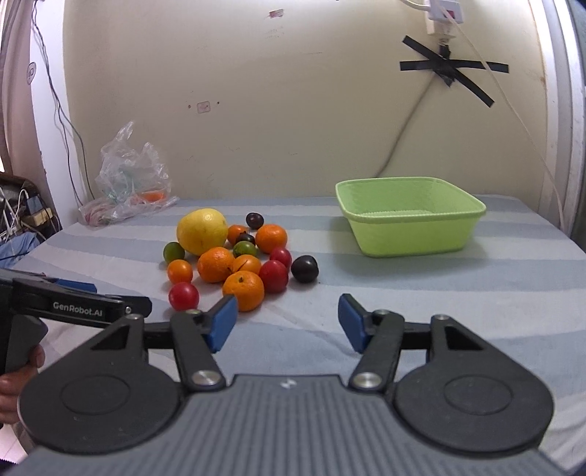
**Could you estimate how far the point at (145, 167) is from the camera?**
Roughly 58.3 cm from the viewpoint.

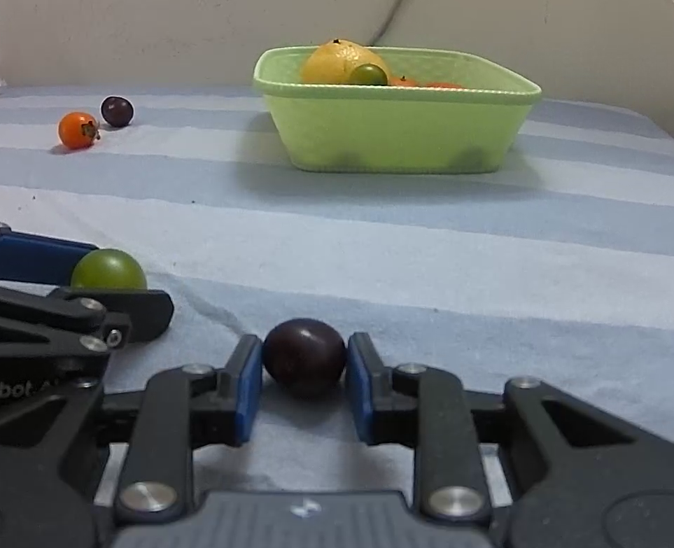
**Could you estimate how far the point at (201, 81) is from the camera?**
Roughly 54.1 cm from the viewpoint.

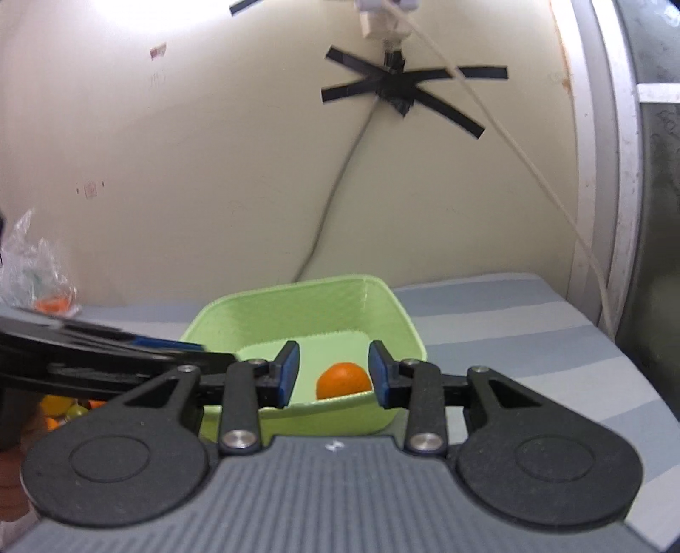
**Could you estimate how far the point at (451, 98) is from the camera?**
Roughly 31.4 cm from the viewpoint.

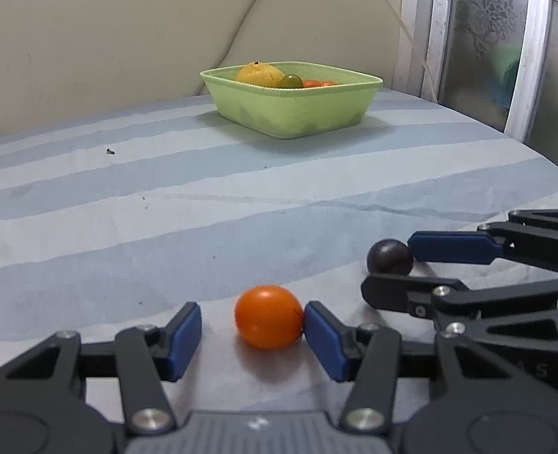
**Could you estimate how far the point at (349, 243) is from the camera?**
Roughly 22.2 cm from the viewpoint.

